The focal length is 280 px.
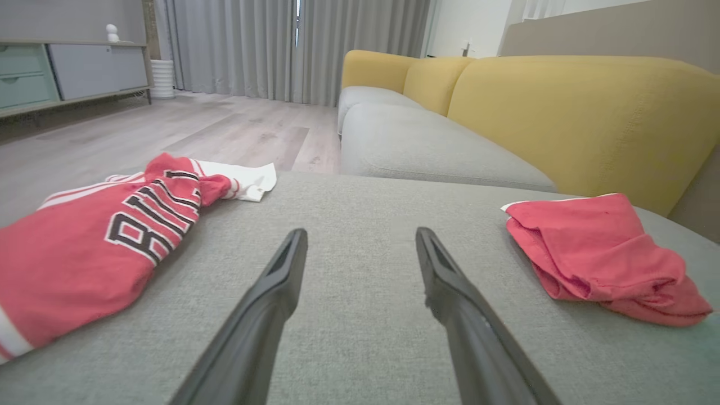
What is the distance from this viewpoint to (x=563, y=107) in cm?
79.2

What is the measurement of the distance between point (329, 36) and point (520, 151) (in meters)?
3.069

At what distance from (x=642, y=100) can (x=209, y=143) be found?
1.928m

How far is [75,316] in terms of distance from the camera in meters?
0.165

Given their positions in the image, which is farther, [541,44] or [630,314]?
[541,44]

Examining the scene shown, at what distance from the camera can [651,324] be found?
23.4cm

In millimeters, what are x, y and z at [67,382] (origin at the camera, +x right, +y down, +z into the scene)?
(-169, 97, 147)

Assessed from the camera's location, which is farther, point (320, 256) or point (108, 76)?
point (108, 76)

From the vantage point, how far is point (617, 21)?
94.0cm

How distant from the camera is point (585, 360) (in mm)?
200

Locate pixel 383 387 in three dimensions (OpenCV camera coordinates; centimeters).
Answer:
(1.5, 10.8, 17.0)

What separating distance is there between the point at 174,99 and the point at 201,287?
130.88 inches

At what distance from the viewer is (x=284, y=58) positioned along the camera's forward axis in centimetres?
327.9

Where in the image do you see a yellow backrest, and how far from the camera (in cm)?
(563,112), 79.3 cm

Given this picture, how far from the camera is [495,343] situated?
61mm

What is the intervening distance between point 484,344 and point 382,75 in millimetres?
2925

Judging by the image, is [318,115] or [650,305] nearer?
[650,305]

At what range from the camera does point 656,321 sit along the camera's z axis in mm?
227
